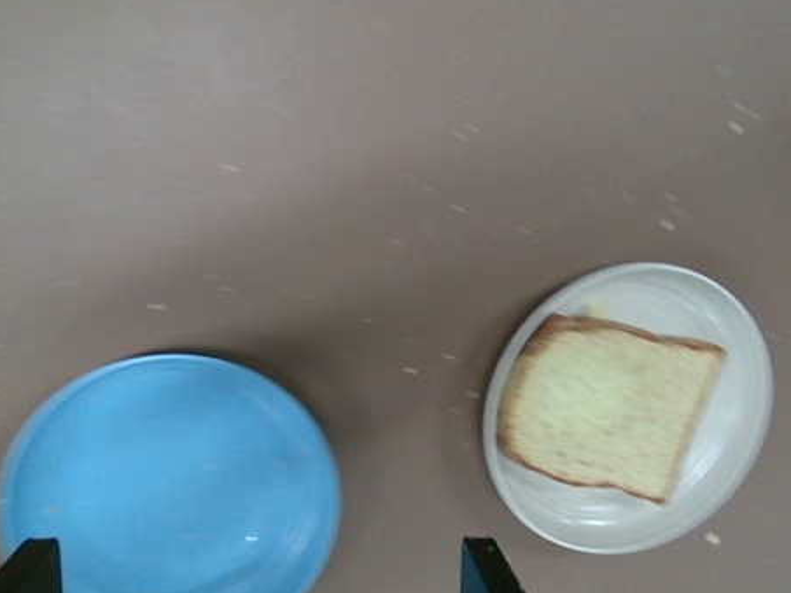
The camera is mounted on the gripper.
Right or left — which way should the gripper go to back away from the slice?
[A] right [B] left
=> [B]
If the gripper travels 12 cm the way it's pointing, do its fingertips pass the point level with the blue plate at (182, 481)?
[A] No [B] Yes
=> [A]
To get to the blue plate at (182, 481), must the slice move right or left in the picture?
[A] left [B] right
=> [A]
In relation to the brown crust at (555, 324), is the blue plate at (182, 481) right or left in the image?
[A] right [B] left
=> [B]
The blue plate at (182, 481) doesn't move. Which direction in the frame, up or down, does the brown crust have to travel to reach it?
[A] up [B] down
=> [B]
